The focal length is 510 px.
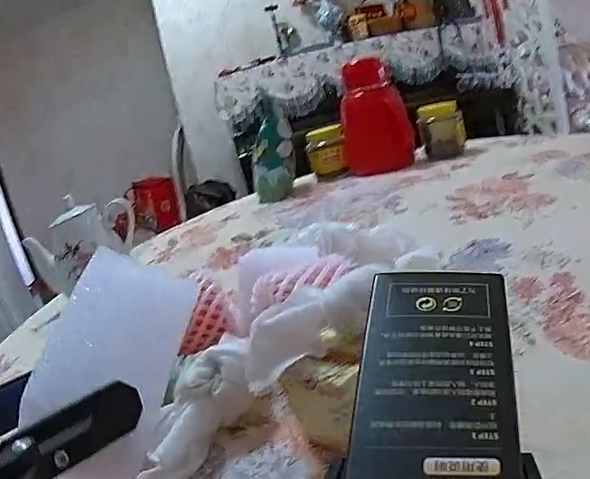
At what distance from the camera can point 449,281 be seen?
0.455 feet

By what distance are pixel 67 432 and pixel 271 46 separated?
3.00m

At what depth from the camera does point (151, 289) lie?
0.698 feet

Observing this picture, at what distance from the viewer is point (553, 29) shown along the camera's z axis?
2.17m

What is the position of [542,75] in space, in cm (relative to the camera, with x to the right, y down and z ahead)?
(120.8, -90.8, 235.9)

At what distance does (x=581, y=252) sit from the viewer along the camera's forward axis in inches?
15.90

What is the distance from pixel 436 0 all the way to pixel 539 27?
0.69m

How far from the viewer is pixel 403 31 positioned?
2673 millimetres

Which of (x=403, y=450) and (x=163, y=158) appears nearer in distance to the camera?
(x=403, y=450)

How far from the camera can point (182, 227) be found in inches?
43.83

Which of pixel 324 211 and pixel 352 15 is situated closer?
pixel 324 211

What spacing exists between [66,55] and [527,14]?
11.132 ft

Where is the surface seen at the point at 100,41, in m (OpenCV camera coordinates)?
(-1.656, -1.649, 3.774)

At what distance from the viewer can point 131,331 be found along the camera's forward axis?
197mm

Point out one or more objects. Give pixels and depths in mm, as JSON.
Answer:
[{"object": "black carton", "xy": [436, 398], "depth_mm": 108}]

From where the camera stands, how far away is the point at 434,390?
110mm

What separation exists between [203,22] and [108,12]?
1.47 meters

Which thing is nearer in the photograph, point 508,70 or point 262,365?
point 262,365
